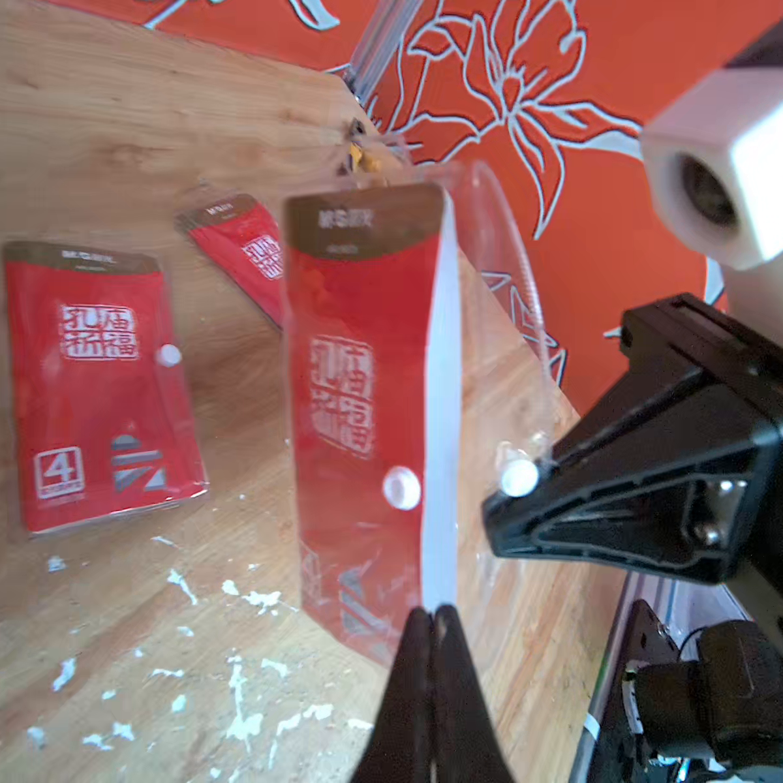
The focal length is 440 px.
### Which is horizontally closer to the left edge of the image, the red packet at (108, 455) or the white snap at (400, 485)?
The red packet.

### If this photo were rotated 90 degrees clockwise, would the red packet at (108, 455) be above or below the white snap?
Above.

### Adding atmospheric haze in post, where far objects fade toward gray, which of the red packet at (108, 455) or the white snap would keep more of its original color?
The white snap.

